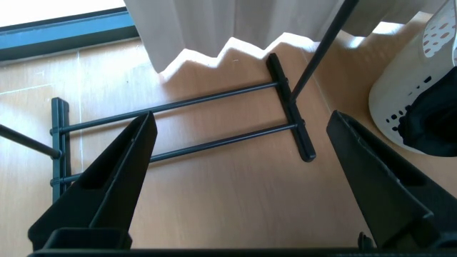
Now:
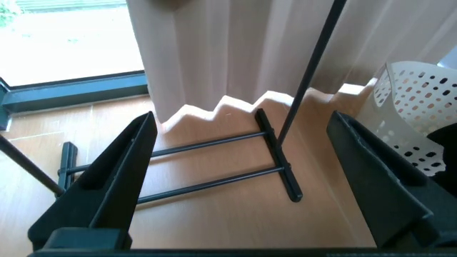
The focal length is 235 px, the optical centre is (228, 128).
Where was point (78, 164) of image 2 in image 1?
[71, 122]
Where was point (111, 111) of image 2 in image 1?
[101, 59]
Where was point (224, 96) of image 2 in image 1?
[231, 38]
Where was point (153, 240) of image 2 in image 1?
[157, 201]
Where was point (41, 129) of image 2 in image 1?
[25, 82]
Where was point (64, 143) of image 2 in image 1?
[52, 100]
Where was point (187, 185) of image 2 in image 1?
[190, 145]
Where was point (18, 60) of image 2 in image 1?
out of view
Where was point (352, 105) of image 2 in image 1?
[384, 47]
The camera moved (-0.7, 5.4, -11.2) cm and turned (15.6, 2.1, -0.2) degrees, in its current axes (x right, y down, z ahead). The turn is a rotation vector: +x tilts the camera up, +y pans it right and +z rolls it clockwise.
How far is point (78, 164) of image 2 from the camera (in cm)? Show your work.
Same point in image 1: (71, 122)
Lens distortion: small
Corrected for the turn = (71, 122) rotated by (-15.6, -2.1, 0.2) degrees = (53, 187)
Disparity in x = 53 - 78 = -25 px
Pixels from centre = 53 - 228 = -175 px
Depth = (focal length · move right - pixels from centre · move ahead) / disparity = (235 · (-0.7) - (-175) · (-11.2)) / (-25) = (-164.5 - 1960) / (-25) = -2124.5 / (-25) = 85.0 cm
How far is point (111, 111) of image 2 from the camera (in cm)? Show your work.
Same point in image 1: (101, 59)
Lens distortion: small
Corrected for the turn = (101, 59) rotated by (-15.6, -2.1, 0.2) degrees = (95, 124)
Disparity in x = 95 - 111 = -16 px
Pixels from centre = 95 - 228 = -133 px
Depth = (focal length · move right - pixels from centre · move ahead) / disparity = (235 · (-0.7) - (-133) · (-11.2)) / (-16) = (-164.5 - 1489.6) / (-16) = -1654.1 / (-16) = 103.4 cm
